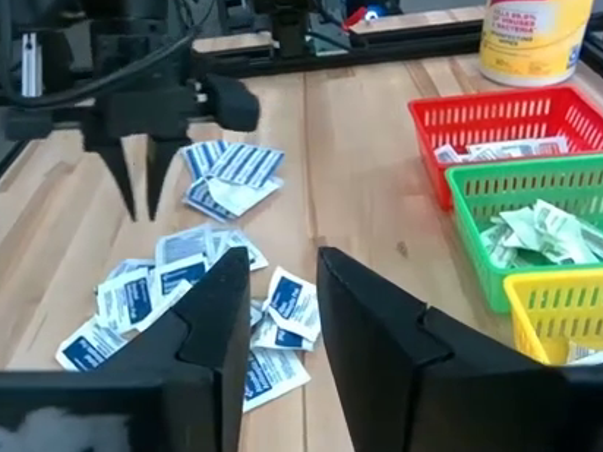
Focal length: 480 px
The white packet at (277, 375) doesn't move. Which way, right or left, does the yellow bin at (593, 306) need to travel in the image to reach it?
left
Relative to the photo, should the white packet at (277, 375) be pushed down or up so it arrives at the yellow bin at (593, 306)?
up
